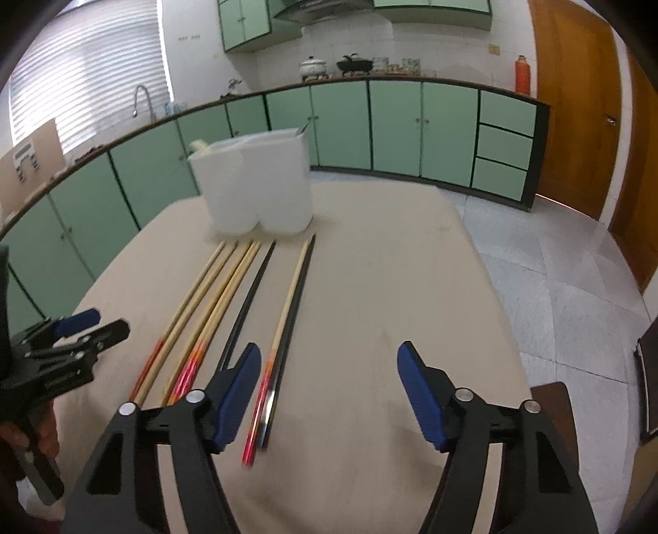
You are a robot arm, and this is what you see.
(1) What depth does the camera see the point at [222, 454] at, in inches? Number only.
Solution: 5.0
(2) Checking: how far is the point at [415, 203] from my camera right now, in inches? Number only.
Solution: 13.7
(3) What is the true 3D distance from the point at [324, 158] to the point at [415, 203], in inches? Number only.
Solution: 70.9
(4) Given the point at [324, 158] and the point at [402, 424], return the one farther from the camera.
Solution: point at [324, 158]
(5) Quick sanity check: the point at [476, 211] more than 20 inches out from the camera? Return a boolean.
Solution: True
